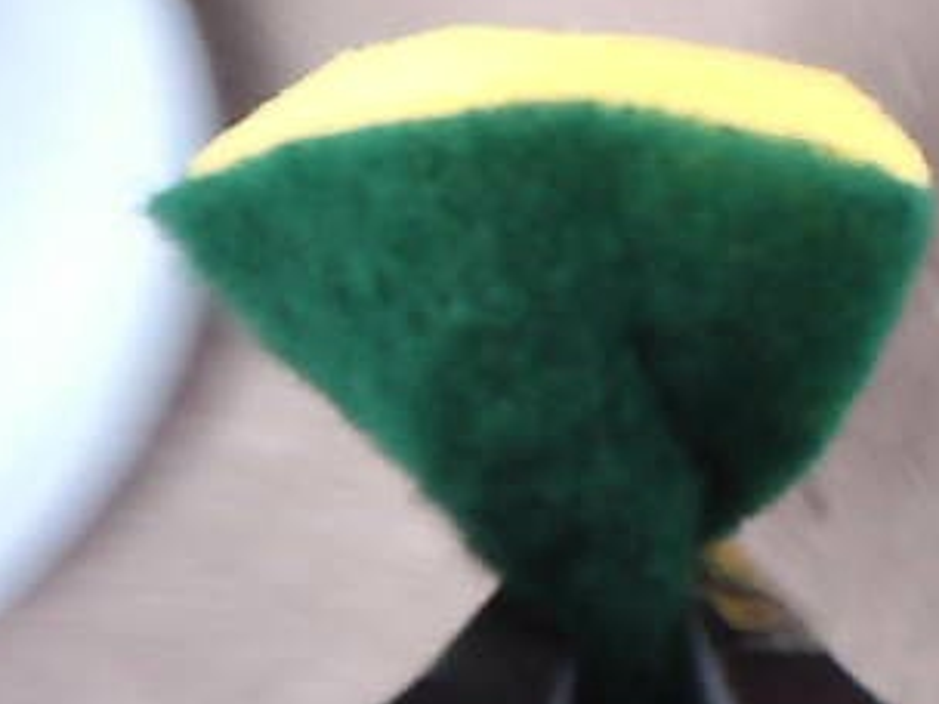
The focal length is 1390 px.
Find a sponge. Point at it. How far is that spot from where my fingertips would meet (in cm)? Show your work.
Where the fingertips would meet: pixel (628, 551), depth ≈ 13.4 cm
Sponge: pixel (594, 273), depth ≈ 9.7 cm
Forward = object depth - fingertip depth = 9.7 - 13.4 = -3.7 cm
Right of the fingertips ≈ -0.2 cm
Down from the fingertips ≈ -2.7 cm
Total distance = √(forward² + right² + down²) = √((-3.7)² + (-0.2)² + (-2.7)²) = 4.6 cm
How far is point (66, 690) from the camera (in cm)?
25.8
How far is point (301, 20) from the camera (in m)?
0.284
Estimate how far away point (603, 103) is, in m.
0.096
